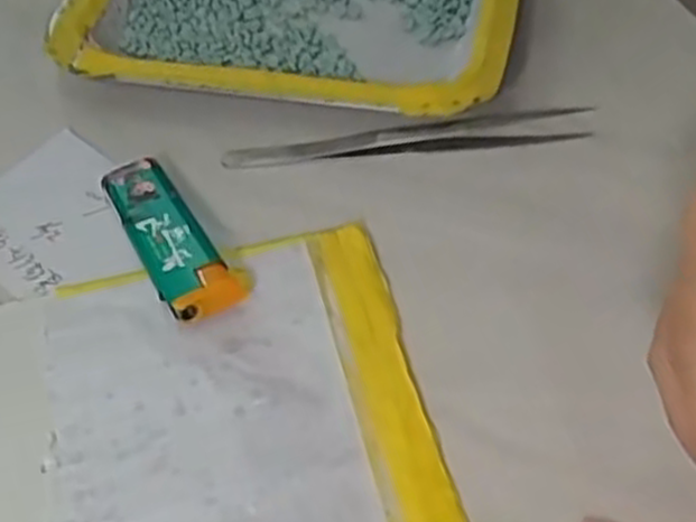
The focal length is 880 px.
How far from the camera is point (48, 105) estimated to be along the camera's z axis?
36.9cm

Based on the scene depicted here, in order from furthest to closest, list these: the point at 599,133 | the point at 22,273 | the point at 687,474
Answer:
the point at 599,133 → the point at 22,273 → the point at 687,474

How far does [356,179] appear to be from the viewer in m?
0.324

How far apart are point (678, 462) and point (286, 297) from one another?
0.123 metres

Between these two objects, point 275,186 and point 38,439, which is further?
point 275,186

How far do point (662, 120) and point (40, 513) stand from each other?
0.256 m

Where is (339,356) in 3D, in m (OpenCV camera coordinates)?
(-0.003, 0.029, 0.270)

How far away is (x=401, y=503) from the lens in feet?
0.783

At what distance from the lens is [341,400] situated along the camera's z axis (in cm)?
25.9

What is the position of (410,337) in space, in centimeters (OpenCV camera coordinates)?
(1.9, 2.4, 27.7)

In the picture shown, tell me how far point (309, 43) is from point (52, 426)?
0.650ft

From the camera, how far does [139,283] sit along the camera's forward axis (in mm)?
291

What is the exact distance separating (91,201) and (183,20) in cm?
10.8

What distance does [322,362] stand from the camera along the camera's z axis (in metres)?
0.269

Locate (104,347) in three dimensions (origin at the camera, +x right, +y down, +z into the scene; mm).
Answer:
(-76, 27, 271)

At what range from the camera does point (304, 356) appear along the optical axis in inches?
10.64

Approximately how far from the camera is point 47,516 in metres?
0.237

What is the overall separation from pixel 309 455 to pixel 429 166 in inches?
4.98

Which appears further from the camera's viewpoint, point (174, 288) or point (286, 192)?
point (286, 192)

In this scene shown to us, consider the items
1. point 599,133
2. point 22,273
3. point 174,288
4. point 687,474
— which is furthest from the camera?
point 599,133

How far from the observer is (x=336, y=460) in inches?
9.72

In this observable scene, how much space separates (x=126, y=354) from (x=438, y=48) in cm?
19.0

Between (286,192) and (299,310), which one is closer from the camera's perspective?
(299,310)
